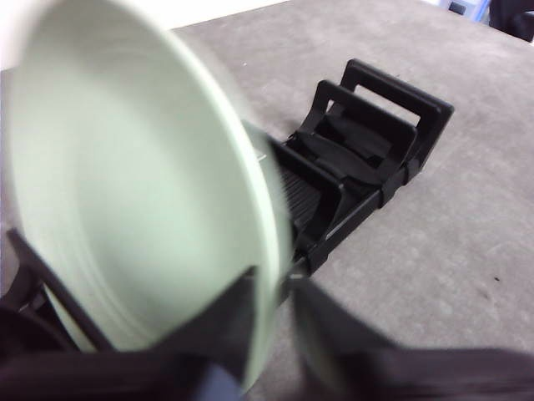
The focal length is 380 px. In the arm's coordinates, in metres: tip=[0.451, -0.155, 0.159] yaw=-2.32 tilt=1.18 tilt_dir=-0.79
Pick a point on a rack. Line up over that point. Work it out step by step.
Rack: at (367, 142)
Going straight down, the gripper lands at: (273, 277)
Gap right in the image ≈ 0.103 m
Gap up in the image ≈ 0.235 m
Image right, in the arm's axes = (cos(yaw), sin(yaw)) = (cos(-2.32), sin(-2.32)) = (-0.681, -0.732)
Image up, in the arm's axes = (-sin(yaw), cos(yaw)) = (0.732, -0.681)
Move = gap right × image right + gap up × image up = 0.103 × (-0.681, -0.732) + 0.235 × (0.732, -0.681) = (0.102, -0.235) m
Goal = tip + move = (0.451, -0.155) + (0.102, -0.235) = (0.553, -0.390) m
Length of the move = √(0.102² + (-0.235)²) = 0.256 m
Lined up already (within 0.02 m)? 0.256 ≥ 0.02, so no
